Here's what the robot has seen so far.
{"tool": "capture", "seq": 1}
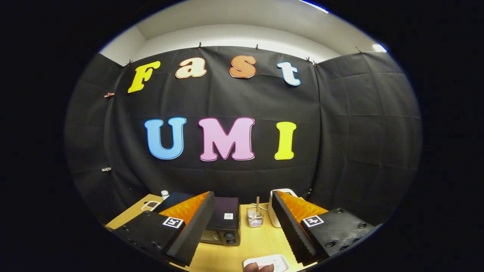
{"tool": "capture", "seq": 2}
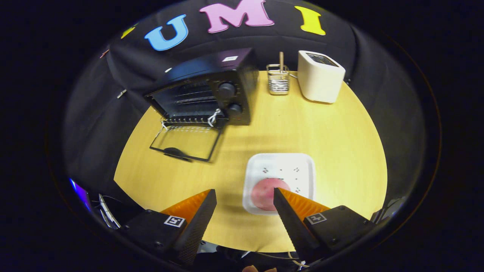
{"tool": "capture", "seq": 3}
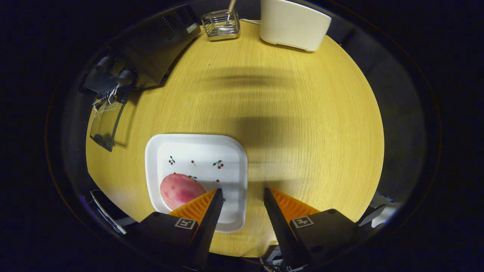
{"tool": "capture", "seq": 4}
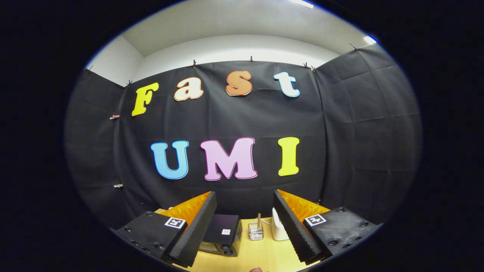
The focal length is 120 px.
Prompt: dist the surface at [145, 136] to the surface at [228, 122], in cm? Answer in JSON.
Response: {"estimate_cm": 73.0}

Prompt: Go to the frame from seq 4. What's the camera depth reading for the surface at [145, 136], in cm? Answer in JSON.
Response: {"estimate_cm": 79.9}

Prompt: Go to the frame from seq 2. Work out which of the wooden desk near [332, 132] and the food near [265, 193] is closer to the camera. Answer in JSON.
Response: {"estimate": "food"}

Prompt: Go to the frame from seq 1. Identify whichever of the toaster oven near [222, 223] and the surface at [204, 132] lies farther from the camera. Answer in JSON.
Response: {"estimate": "surface at [204, 132]"}

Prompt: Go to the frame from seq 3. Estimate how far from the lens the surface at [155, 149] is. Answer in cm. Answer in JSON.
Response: {"estimate_cm": 15.9}

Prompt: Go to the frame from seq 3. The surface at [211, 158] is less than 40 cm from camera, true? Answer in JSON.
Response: {"estimate": true}

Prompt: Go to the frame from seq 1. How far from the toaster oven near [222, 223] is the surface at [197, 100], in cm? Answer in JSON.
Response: {"estimate_cm": 79.5}

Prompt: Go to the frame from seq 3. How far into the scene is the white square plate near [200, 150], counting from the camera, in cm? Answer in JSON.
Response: {"estimate_cm": 15.7}

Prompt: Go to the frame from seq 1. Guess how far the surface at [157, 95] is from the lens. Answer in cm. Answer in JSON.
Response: {"estimate_cm": 68.1}

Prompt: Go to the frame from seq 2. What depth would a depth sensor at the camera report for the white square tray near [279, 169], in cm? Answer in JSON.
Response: {"estimate_cm": 26.8}

